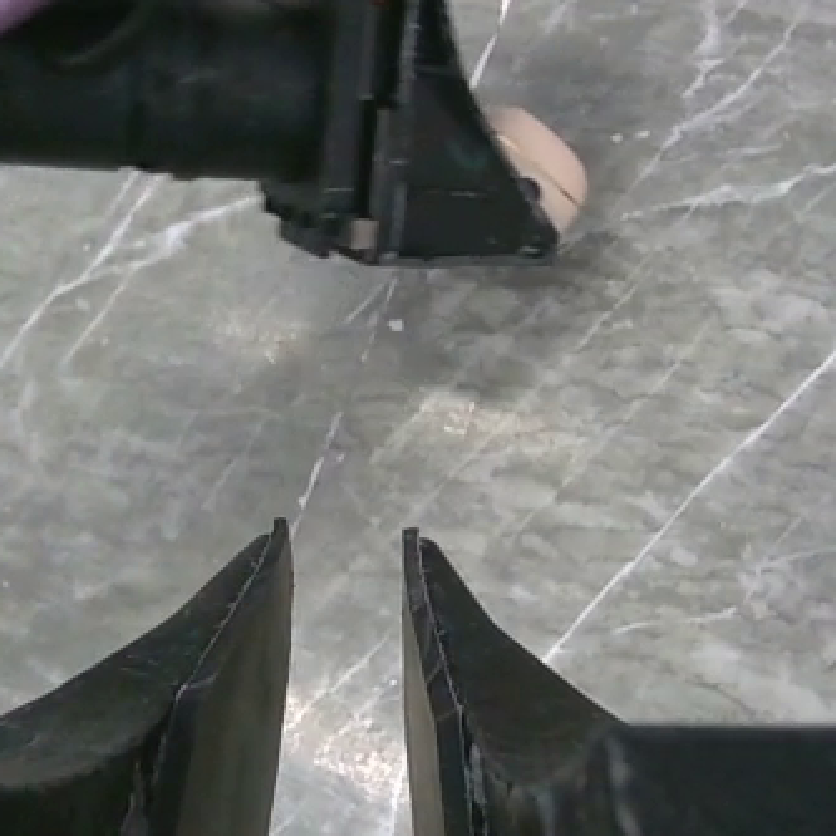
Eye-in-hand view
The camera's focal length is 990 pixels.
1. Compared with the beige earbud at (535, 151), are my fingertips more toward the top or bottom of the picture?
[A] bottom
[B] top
A
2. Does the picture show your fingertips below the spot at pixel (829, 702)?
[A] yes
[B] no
B
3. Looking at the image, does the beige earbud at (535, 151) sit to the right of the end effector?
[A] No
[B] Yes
B
